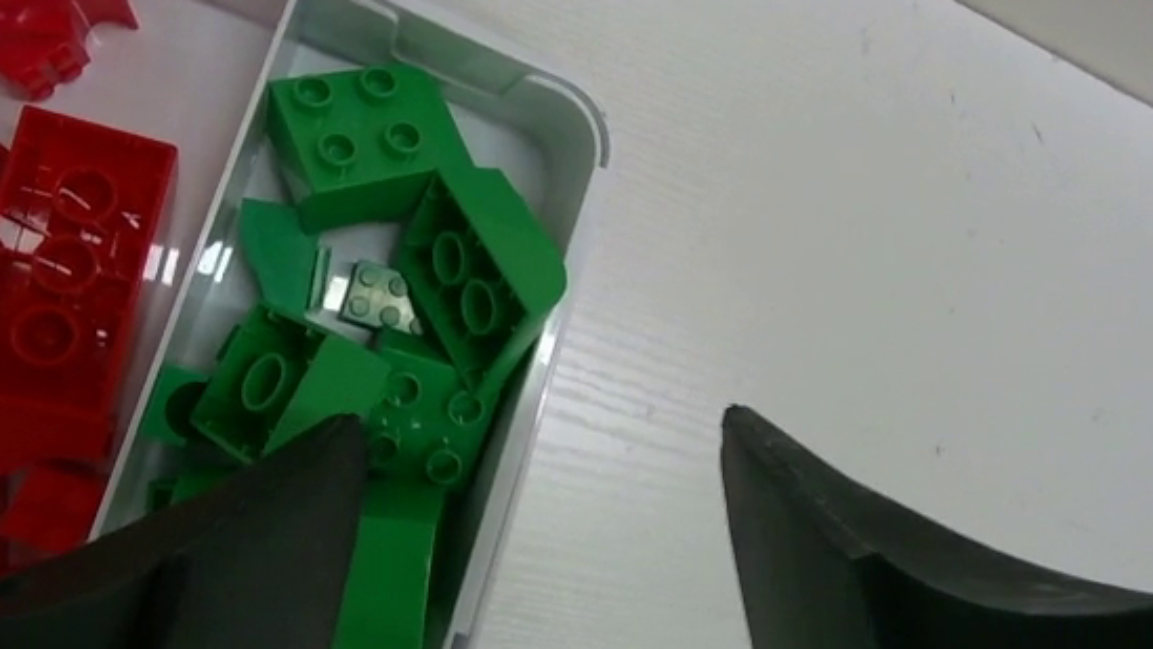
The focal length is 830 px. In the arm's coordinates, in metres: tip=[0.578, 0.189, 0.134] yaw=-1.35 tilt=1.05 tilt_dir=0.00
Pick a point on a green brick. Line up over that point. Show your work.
Green brick: at (360, 137)
Going straight down, the gripper lands at: (465, 431)
Gap right in the image ≈ -0.028 m
Gap up in the image ≈ 0.068 m
Image right, in the arm's axes = (cos(yaw), sin(yaw)) = (cos(-1.35), sin(-1.35)) = (0.219, -0.976)
Image up, in the arm's axes = (-sin(yaw), cos(yaw)) = (0.976, 0.219)
Move = gap right × image right + gap up × image up = -0.028 × (0.219, -0.976) + 0.068 × (0.976, 0.219) = (0.060, 0.042) m
Target = tip + move = (0.578, 0.189) + (0.060, 0.042) = (0.638, 0.231) m
Distance to move = √(0.060² + 0.042²) = 0.073 m
Already lined up (within 0.02 m)? 0.073 ≥ 0.02, so no
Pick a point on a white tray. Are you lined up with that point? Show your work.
White tray: at (238, 15)
Going straight down, the gripper lands at: (465, 431)
Gap right in the image ≈ -0.056 m
Gap up in the image ≈ 0.106 m
Image right, in the arm's axes = (cos(yaw), sin(yaw)) = (cos(-1.35), sin(-1.35)) = (0.219, -0.976)
Image up, in the arm's axes = (-sin(yaw), cos(yaw)) = (0.976, 0.219)
Move = gap right × image right + gap up × image up = -0.056 × (0.219, -0.976) + 0.106 × (0.976, 0.219) = (0.091, 0.078) m
Target = tip + move = (0.578, 0.189) + (0.091, 0.078) = (0.669, 0.267) m
Distance to move = √(0.091² + 0.078²) = 0.120 m
Lined up (within 0.02 m)? 0.120 ≥ 0.02, so no
